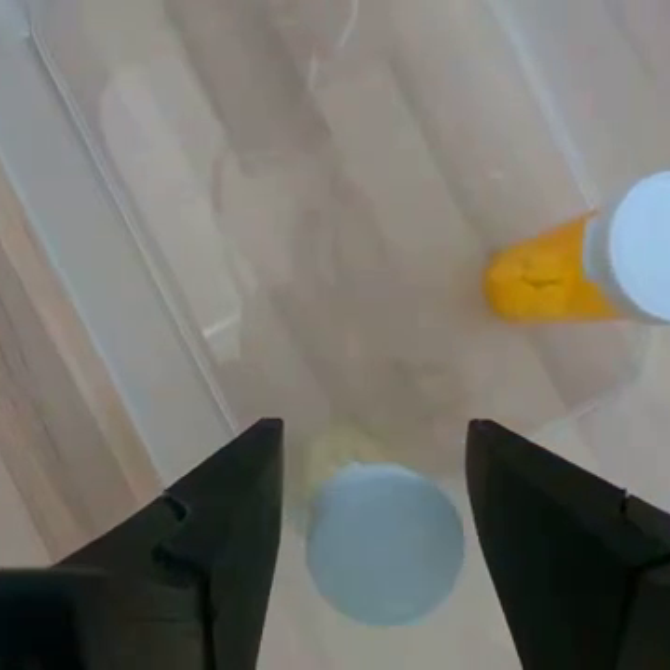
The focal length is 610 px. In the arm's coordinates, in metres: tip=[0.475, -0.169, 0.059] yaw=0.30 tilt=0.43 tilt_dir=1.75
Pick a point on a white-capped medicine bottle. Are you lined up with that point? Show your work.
White-capped medicine bottle: pixel (382, 540)
Going straight down, the gripper lands at: (354, 421)
Offset right in the picture ≈ -0.003 m
Offset up in the picture ≈ -0.013 m
Picture right, in the arm's axes = (cos(yaw), sin(yaw)) = (cos(0.30), sin(0.30)) = (0.955, 0.296)
Picture up, in the arm's axes = (-sin(yaw), cos(yaw)) = (-0.296, 0.955)
Move = offset right × picture right + offset up × picture up = -0.003 × (0.955, 0.296) + (-0.013) × (-0.296, 0.955) = (0.001, -0.013) m
Goal = tip + move = (0.475, -0.169) + (0.001, -0.013) = (0.476, -0.182) m
Length of the move = √(0.001² + (-0.013)²) = 0.013 m
Lined up (within 0.02 m)? 0.013 < 0.02, so yes
